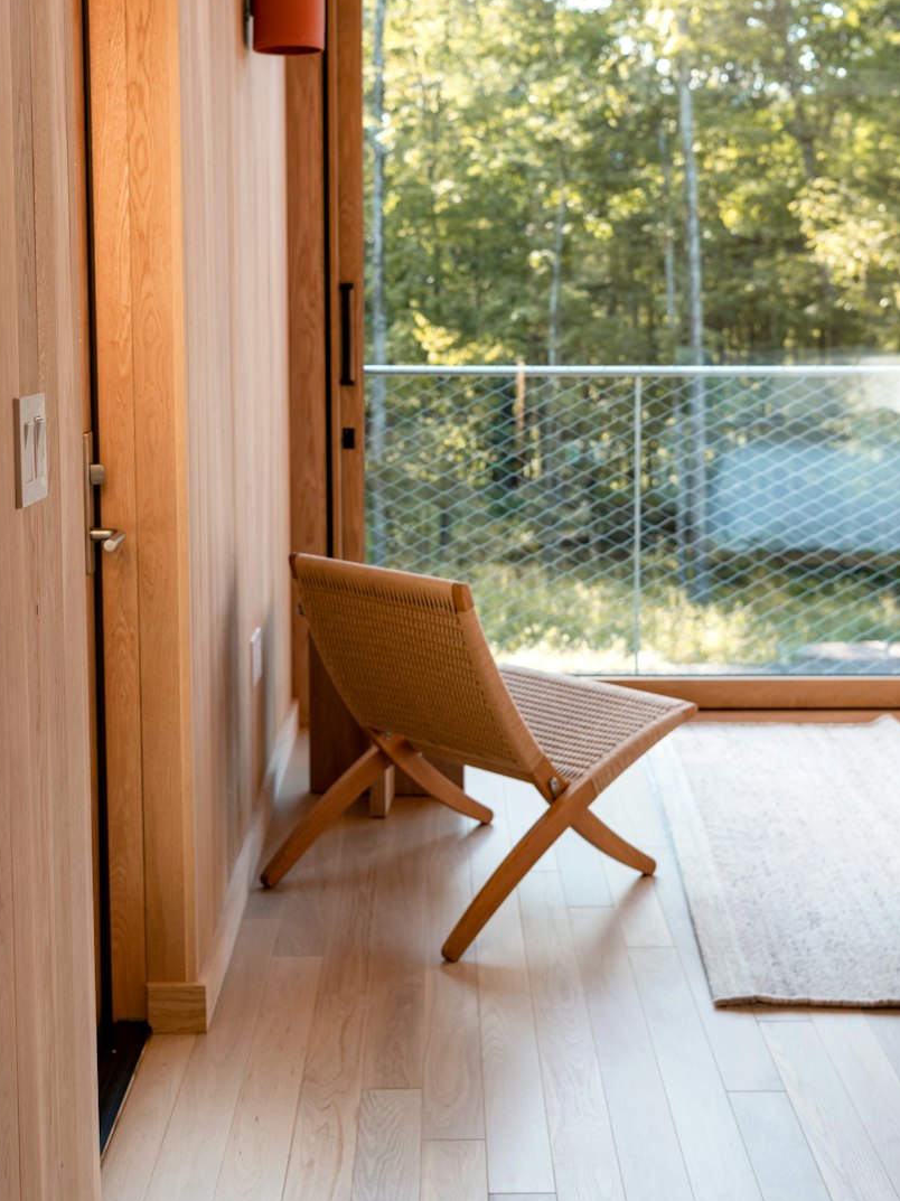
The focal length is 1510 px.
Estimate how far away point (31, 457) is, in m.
1.521
